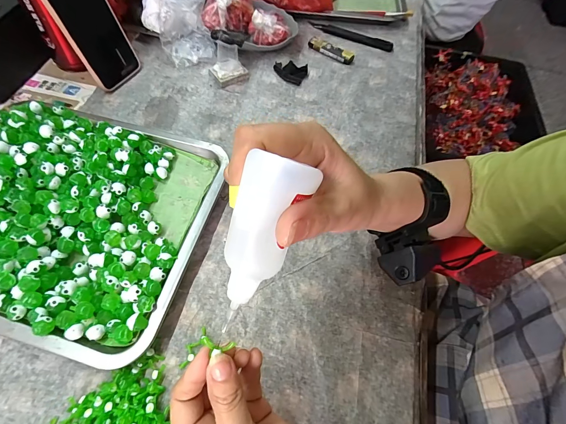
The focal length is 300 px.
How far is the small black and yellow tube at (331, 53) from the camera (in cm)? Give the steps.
Edge pixels: (308, 40), (353, 61)
Actual span ~ 8.1 cm
Apparent span = sqrt((353 - 308)**2 + (61 - 40)**2) = 50 px
Distance = focal length * actual span / apparent span = 300 * 8.1 / 50 = 48.6 cm
